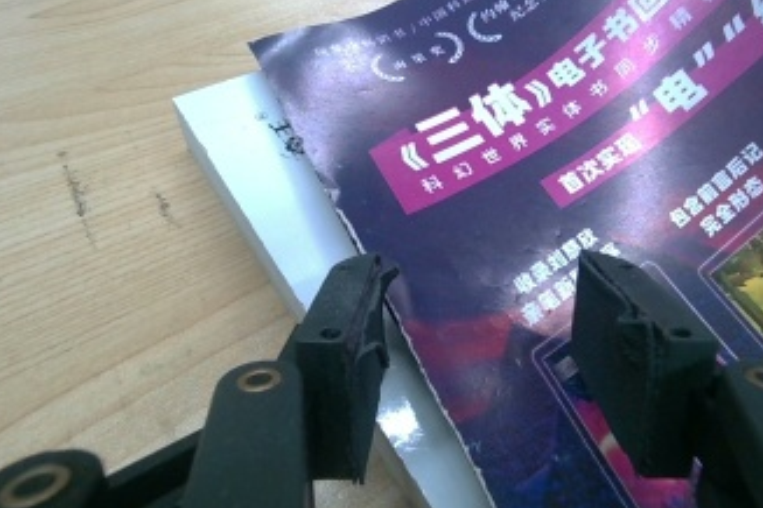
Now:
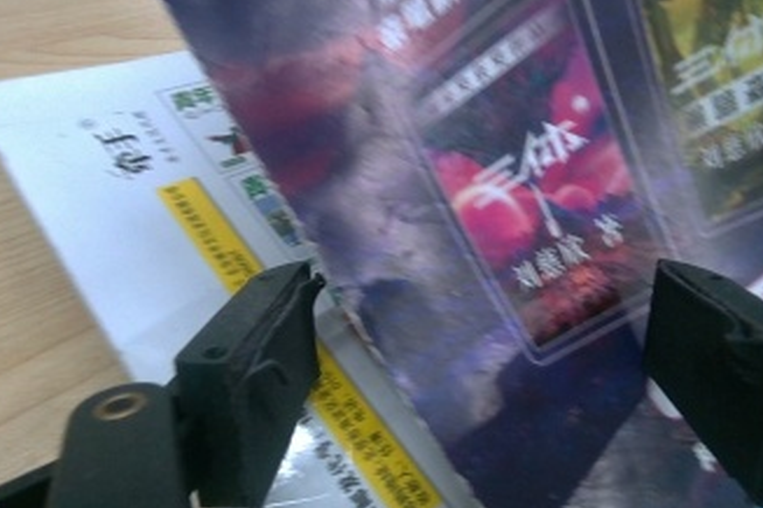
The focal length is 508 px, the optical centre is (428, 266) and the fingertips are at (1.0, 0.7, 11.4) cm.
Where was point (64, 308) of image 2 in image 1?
[246, 267]
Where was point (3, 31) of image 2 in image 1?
[186, 41]
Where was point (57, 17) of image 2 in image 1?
[223, 24]
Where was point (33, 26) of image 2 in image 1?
[207, 34]
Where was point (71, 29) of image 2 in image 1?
[234, 33]
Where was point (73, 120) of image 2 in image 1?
[252, 114]
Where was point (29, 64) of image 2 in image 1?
[207, 65]
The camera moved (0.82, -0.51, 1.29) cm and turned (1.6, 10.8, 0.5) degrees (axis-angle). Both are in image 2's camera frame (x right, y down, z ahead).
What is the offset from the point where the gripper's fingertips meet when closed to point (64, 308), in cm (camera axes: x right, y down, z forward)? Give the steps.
Same point in image 1: (246, 267)
Lens distortion: small
Without the rotation = (246, 267) rotated by (-1.6, -10.8, -0.5) degrees = (129, 284)
Parallax in x = 129 - 64 = 65 px
Pixels from centre = 129 - 428 = -299 px
Depth = (focal length · move right - pixels from centre · move ahead) / parallax = (508 · 0.82 - (-299) · 1.29) / 65 = (416.56 - (-385.71)) / 65 = 802.27 / 65 = 12.3 cm
Right of the camera = (x - centre x) · depth / focal length = (64 - 428) · 12.3 / 508 = -8.8 cm
Down from the camera = (y - centre y) · depth / focal length = (308 - 266) · 12.3 / 508 = 1.0 cm
Offset = (right, down, depth) - fingertips = (-8.8, 1.0, 12.3) - (1.0, 0.7, 11.4) = (-9.8, 0.3, 0.9) cm
Between the fingers? no
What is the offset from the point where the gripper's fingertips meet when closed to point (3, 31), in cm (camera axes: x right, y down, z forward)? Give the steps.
Same point in image 1: (186, 41)
Lens distortion: small
Without the rotation = (186, 41) rotated by (-1.6, -10.8, -0.5) degrees = (57, 35)
Parallax in x = 57 - 3 = 54 px
Pixels from centre = 57 - 428 = -371 px
Depth = (focal length · move right - pixels from centre · move ahead) / parallax = (508 · 0.82 - (-371) · 1.29) / 54 = (416.56 - (-478.59)) / 54 = 895.15 / 54 = 16.6 cm
Right of the camera ≈ -14.0 cm
Down from the camera ≈ -7.8 cm
Offset = (right, down, depth) - fingertips = (-14.0, -7.8, 16.6) - (1.0, 0.7, 11.4) = (-15.0, -8.5, 5.2) cm
Between the fingers? no
